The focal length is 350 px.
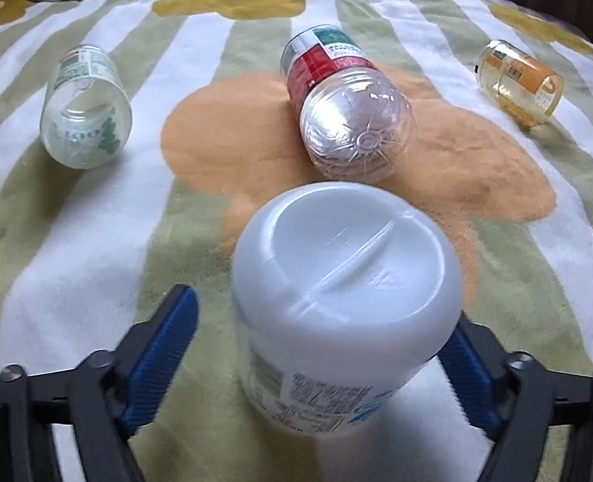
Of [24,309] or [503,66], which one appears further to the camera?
[503,66]

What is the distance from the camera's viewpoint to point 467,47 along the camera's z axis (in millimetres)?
378

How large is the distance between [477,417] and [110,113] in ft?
0.797

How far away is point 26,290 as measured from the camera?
152 mm

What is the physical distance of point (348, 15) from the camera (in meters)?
0.420

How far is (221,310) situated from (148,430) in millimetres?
68

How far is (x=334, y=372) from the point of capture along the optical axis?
76mm

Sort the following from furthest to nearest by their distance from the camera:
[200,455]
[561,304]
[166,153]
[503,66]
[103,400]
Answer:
[503,66] → [166,153] → [561,304] → [200,455] → [103,400]

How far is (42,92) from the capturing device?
0.932 feet

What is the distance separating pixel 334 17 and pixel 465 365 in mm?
480

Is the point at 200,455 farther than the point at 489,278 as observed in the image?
No

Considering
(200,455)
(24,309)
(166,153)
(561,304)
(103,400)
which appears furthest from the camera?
(166,153)

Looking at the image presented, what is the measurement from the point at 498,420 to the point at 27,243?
24.7 cm

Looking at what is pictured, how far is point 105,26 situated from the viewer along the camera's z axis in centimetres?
38.2

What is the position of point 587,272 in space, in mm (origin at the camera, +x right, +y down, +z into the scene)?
(202, 28, 179)

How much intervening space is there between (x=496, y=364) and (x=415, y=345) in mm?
26

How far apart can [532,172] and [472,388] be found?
9.77 inches

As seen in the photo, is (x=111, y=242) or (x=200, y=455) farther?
(x=111, y=242)

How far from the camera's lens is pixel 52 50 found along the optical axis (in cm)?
33.8

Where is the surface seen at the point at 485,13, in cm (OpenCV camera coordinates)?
(33.7, -39.6, 44.9)

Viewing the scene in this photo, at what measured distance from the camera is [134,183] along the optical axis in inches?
8.28

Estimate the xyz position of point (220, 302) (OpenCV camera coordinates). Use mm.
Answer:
(-37, 30, 164)

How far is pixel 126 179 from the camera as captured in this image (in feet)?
0.694
